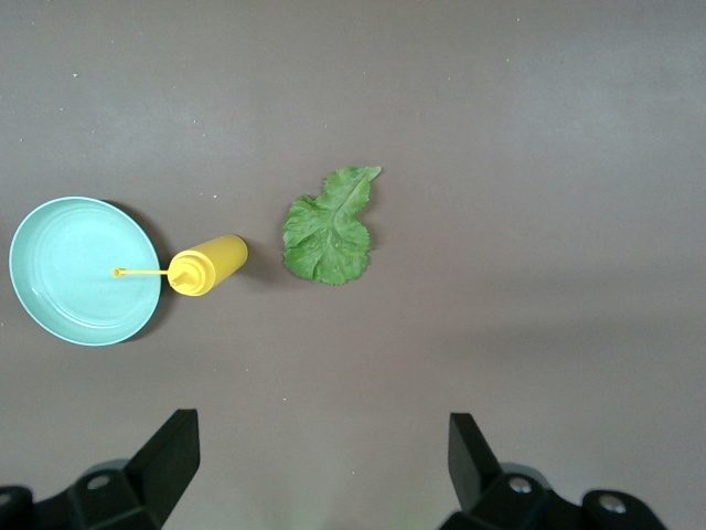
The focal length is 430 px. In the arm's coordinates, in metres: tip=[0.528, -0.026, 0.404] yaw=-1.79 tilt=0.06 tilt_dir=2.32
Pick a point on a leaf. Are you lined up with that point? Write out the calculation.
Leaf: at (327, 242)
Where the gripper would land: (355, 262)
Error right in the image ≈ -0.036 m
Error up in the image ≈ 0.027 m
Image right, in the arm's axes = (cos(yaw), sin(yaw)) = (cos(-1.79), sin(-1.79)) = (-0.217, -0.976)
Image up, in the arm's axes = (-sin(yaw), cos(yaw)) = (0.976, -0.217)
Move = error right × image right + error up × image up = -0.036 × (-0.217, -0.976) + 0.027 × (0.976, -0.217) = (0.034, 0.029) m
Goal = tip + move = (0.528, -0.026) + (0.034, 0.029) = (0.562, 0.003) m
Length of the move = √(0.034² + 0.029²) = 0.045 m
Lined up (within 0.02 m)? 0.045 ≥ 0.02, so no
